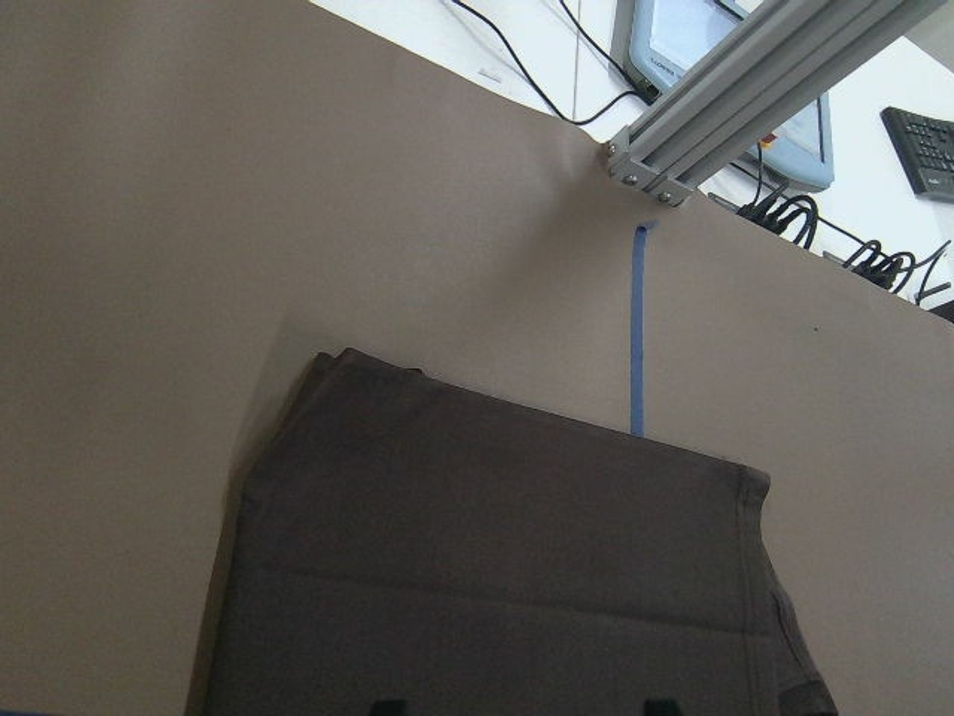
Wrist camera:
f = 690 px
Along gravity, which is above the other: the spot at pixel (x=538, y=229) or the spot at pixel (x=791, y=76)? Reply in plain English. It's the spot at pixel (x=791, y=76).
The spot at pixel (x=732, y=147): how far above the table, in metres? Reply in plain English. Its height is 0.076 metres.
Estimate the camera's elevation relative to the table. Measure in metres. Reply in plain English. The camera is at 0.322 metres.
